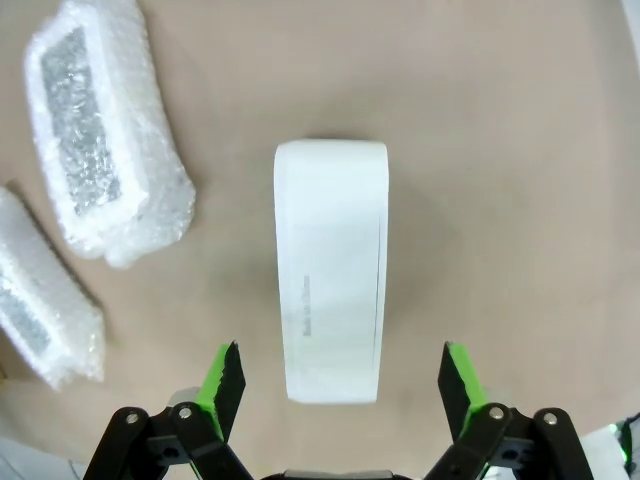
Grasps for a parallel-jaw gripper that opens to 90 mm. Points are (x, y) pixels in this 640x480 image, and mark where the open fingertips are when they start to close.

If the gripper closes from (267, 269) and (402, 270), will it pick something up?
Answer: Yes

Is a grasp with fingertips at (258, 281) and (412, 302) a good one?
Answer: Yes

